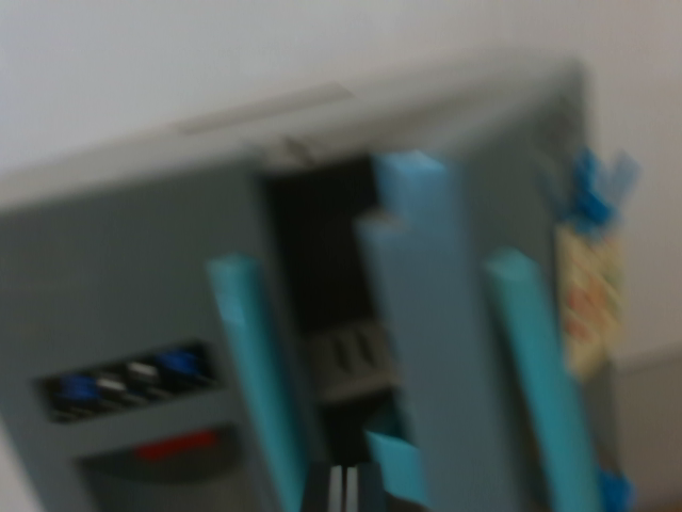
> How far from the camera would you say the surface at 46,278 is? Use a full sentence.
The camera sees the surface at 46,278 at a depth of 30.7 centimetres.
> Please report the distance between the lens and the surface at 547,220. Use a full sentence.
Looking through the camera, the surface at 547,220 is about 30.5 centimetres away.
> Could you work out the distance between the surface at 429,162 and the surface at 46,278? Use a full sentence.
The 3D distance between the surface at 429,162 and the surface at 46,278 comes to 19.2 centimetres.
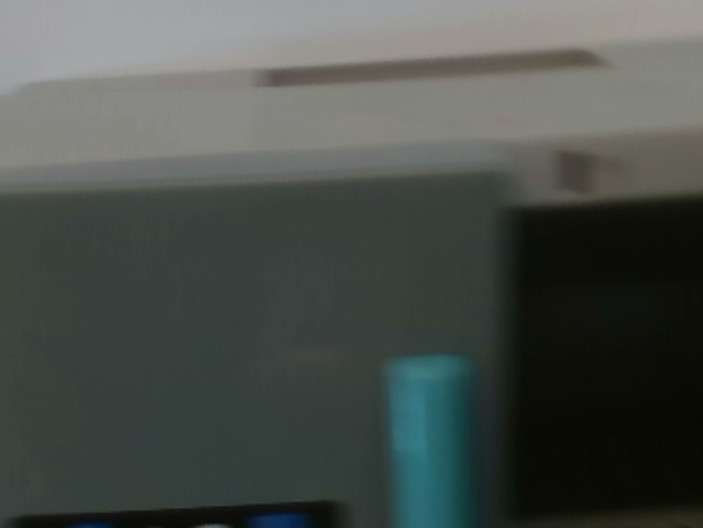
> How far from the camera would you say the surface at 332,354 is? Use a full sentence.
The camera sees the surface at 332,354 at a depth of 33.3 centimetres.
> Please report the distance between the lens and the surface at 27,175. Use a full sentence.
Looking through the camera, the surface at 27,175 is about 32.5 centimetres away.
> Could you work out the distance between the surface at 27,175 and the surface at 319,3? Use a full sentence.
The 3D distance between the surface at 27,175 and the surface at 319,3 comes to 23.0 centimetres.
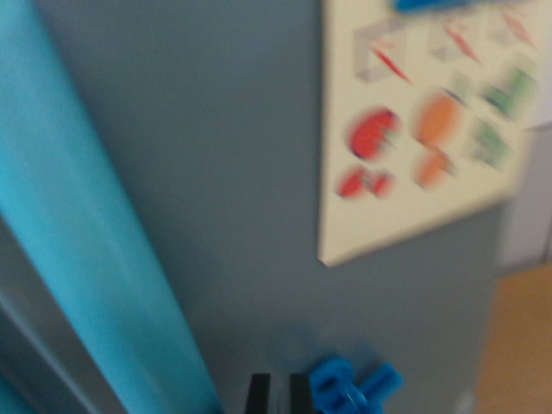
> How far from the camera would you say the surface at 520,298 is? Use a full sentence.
The camera sees the surface at 520,298 at a depth of 53.7 centimetres.
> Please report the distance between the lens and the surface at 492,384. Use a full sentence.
Looking through the camera, the surface at 492,384 is about 47.9 centimetres away.
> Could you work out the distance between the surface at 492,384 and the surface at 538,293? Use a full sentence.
The 3D distance between the surface at 492,384 and the surface at 538,293 comes to 11.7 centimetres.
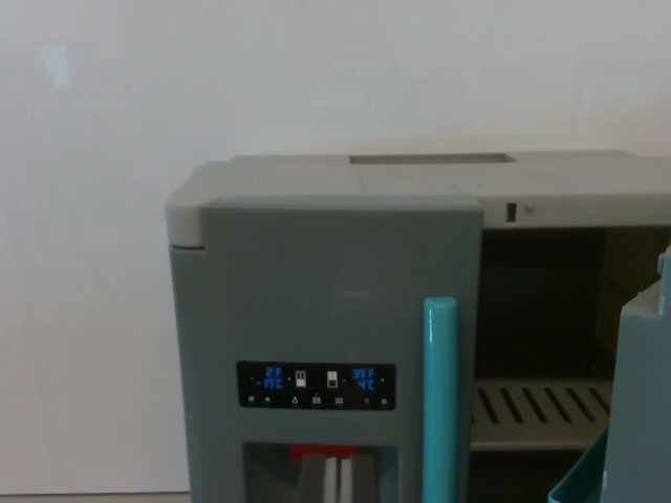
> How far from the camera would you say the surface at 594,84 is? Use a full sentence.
The camera sees the surface at 594,84 at a depth of 52.9 centimetres.
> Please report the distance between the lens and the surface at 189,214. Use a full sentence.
Looking through the camera, the surface at 189,214 is about 32.3 centimetres away.
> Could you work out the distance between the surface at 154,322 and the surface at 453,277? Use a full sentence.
The 3D distance between the surface at 154,322 and the surface at 453,277 comes to 32.7 centimetres.
